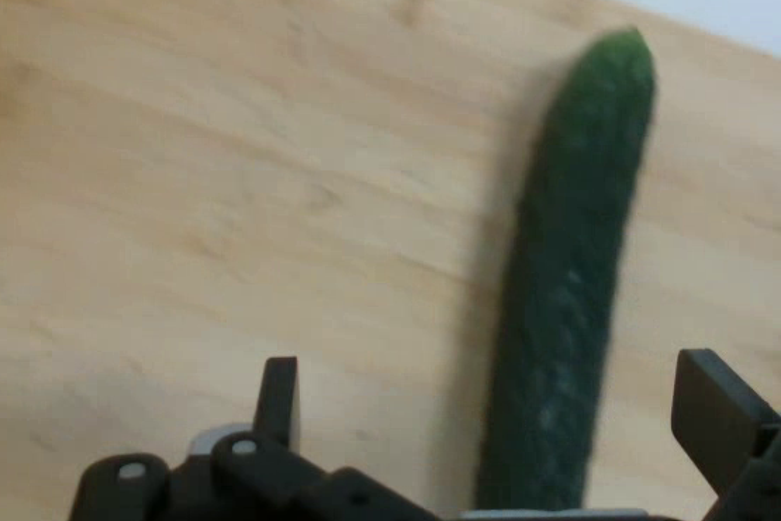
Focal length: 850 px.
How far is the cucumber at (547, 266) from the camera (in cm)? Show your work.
Physical size ≈ 3.7 cm
Endpoints: (510, 260), (615, 279)
Size in the image = √((615 − 510)² + (279 − 260)²) = 107 px
Distance = focal length × physical size / size in the image = 850 × 3.7 / 107 = 29.4 cm
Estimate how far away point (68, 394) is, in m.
0.286
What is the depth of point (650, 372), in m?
0.310
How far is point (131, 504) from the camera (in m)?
0.119
